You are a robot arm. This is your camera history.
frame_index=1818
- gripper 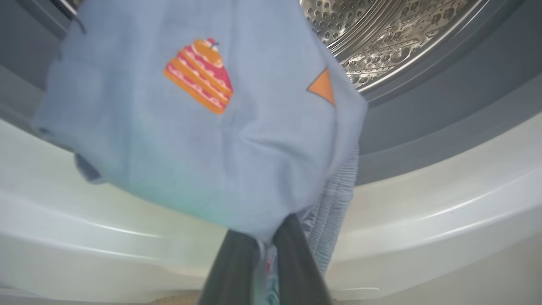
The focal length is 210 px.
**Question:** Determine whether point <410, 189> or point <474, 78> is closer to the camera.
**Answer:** point <474, 78>

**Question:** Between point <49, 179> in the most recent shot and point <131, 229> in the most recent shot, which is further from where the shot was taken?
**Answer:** point <131, 229> in the most recent shot

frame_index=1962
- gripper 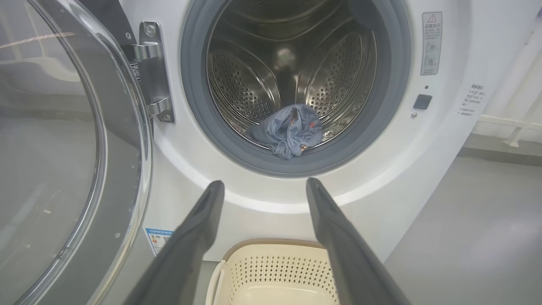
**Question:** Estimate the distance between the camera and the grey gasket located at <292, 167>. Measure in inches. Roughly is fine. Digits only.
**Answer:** 15

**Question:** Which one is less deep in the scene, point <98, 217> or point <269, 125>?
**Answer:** point <98, 217>

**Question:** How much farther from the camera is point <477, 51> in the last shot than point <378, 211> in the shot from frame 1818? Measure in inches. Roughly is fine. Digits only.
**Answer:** 4

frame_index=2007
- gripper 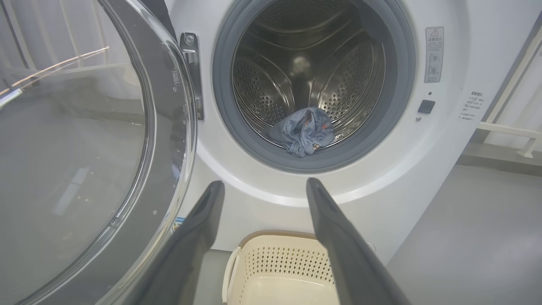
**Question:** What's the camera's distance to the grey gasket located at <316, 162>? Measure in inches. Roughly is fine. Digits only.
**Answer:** 17

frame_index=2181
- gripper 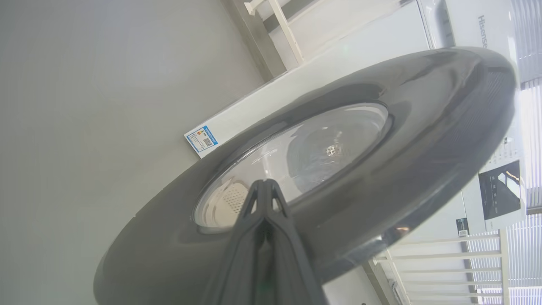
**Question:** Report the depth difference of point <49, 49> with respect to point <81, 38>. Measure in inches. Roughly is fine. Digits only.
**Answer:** -3

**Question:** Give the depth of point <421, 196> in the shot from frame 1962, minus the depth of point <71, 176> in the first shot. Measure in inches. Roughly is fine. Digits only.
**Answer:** 11

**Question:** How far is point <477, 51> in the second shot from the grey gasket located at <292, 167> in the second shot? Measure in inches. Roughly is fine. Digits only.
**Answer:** 12

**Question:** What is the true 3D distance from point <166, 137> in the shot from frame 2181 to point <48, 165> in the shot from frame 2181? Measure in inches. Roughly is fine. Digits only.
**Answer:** 12

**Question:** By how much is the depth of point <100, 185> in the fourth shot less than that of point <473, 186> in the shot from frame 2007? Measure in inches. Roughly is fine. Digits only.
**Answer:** 21

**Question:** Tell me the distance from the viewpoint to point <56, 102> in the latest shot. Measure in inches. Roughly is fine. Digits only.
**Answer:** 19

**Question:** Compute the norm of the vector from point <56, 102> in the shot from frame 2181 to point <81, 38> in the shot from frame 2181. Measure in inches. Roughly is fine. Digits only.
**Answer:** 9

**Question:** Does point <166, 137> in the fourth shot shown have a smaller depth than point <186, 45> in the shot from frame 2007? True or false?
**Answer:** false

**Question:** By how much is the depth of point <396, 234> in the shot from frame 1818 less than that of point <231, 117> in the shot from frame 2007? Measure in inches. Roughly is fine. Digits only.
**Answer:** 8

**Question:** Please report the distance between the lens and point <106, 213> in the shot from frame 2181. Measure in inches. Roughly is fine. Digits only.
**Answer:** 19

